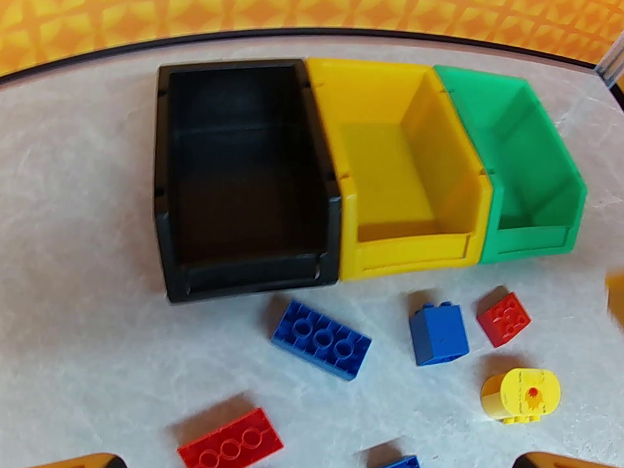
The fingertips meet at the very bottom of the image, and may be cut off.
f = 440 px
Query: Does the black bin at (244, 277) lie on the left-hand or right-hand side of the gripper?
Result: Left.
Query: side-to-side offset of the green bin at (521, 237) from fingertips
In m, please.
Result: Right by 0.200 m.
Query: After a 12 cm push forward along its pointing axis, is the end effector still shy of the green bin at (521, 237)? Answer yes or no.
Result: Yes.
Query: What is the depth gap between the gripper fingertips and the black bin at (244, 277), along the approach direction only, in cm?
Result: 20.1 cm.
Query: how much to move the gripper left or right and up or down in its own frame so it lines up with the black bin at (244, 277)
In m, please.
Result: Left by 0.029 m / down by 0.064 m.
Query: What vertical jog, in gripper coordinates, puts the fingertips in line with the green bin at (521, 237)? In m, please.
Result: Down by 0.059 m.
